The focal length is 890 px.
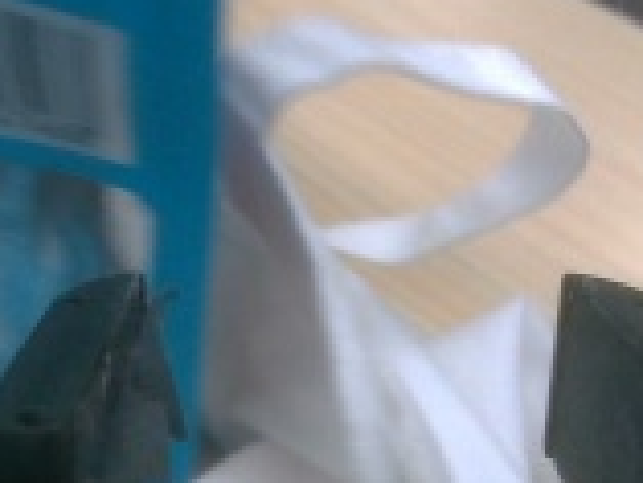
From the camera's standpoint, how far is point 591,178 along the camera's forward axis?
1.300 ft

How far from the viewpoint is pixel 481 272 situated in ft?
1.13

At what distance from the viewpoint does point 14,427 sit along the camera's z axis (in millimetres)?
69

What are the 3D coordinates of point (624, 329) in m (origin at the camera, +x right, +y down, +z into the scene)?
(0.029, 0.009, 0.089)

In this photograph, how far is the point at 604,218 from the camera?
1.238ft

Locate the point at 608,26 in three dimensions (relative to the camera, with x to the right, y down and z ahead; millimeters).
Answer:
(155, -117, 499)

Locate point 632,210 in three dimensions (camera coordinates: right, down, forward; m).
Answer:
(0.130, -0.013, 0.384)

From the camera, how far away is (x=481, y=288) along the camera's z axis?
340mm

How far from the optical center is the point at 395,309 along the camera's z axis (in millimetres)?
326

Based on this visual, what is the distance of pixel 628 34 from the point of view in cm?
49.6

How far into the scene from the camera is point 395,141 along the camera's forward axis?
40.2 centimetres

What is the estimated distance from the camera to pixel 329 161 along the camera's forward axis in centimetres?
38.9
